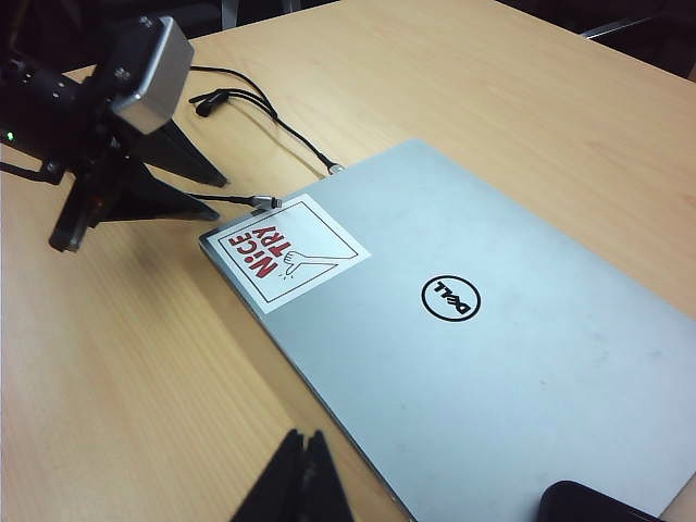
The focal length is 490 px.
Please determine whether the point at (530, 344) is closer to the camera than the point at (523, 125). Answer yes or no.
Yes.

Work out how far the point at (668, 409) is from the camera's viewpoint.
Close to 11.2 inches.

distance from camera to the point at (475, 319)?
Looks like 12.8 inches.

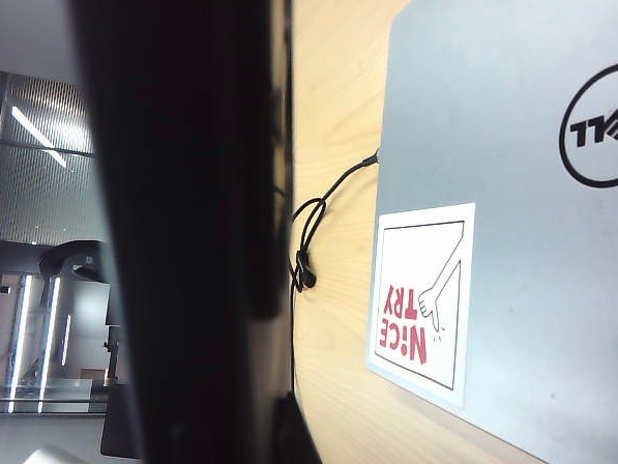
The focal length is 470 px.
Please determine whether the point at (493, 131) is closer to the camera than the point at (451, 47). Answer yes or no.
Yes.

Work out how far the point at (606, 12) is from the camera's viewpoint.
Close to 6.2 inches.

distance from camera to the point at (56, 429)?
Looks like 156.2 inches.

